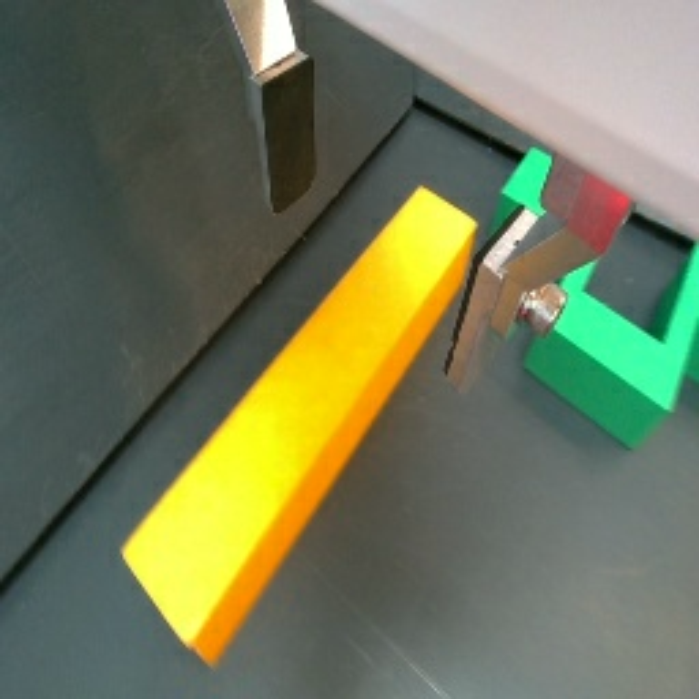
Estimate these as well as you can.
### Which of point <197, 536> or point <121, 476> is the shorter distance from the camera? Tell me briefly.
Point <197, 536> is closer to the camera.

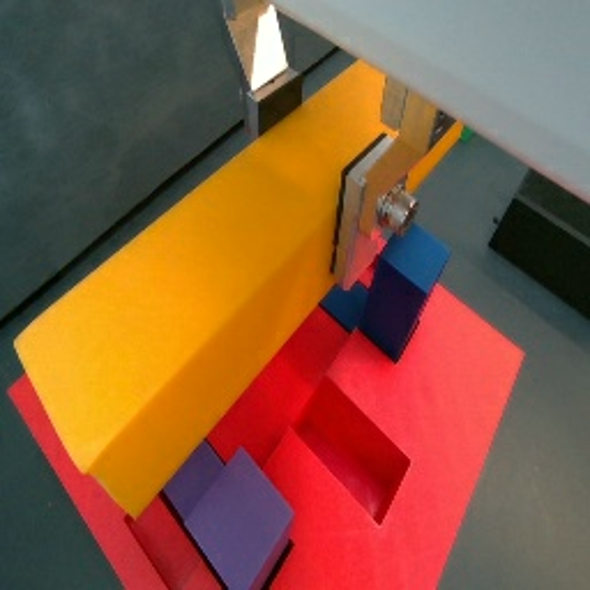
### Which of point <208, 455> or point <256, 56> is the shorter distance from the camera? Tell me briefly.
Point <256, 56> is closer to the camera.

